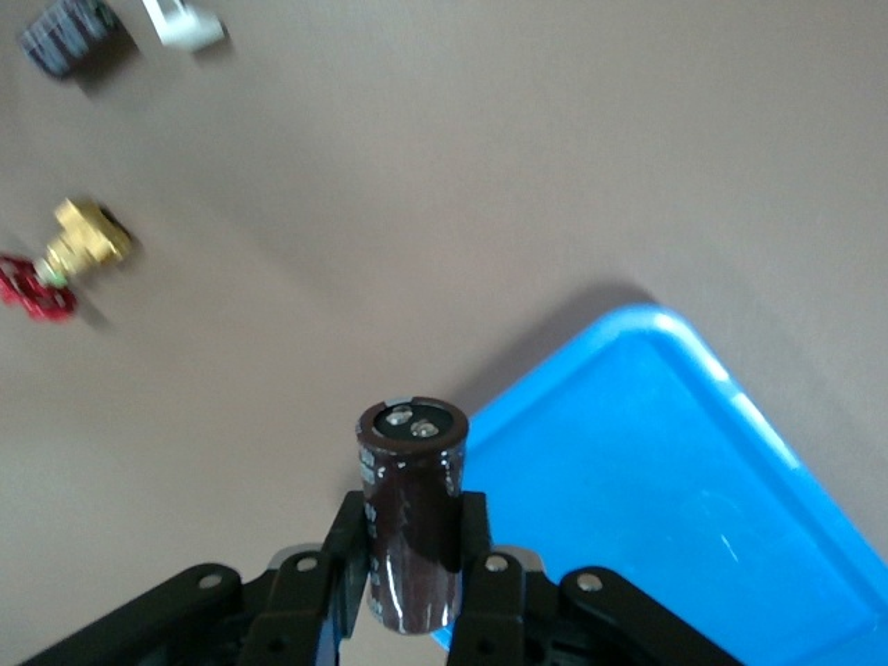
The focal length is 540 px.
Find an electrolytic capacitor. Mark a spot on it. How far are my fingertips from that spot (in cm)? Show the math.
Where the fingertips would meet: pixel (414, 542), depth ≈ 16.4 cm
Electrolytic capacitor: pixel (412, 527), depth ≈ 13.6 cm
Forward = object depth - fingertip depth = 13.6 - 16.4 = -2.8 cm
Right of the fingertips ≈ 0.1 cm
Down from the fingertips ≈ -1.4 cm
Total distance = √(forward² + right² + down²) = √((-2.8)² + 0.1² + (-1.4)²) = 3.1 cm
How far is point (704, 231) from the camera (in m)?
0.306
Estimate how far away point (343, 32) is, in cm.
29.6
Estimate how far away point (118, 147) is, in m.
0.328
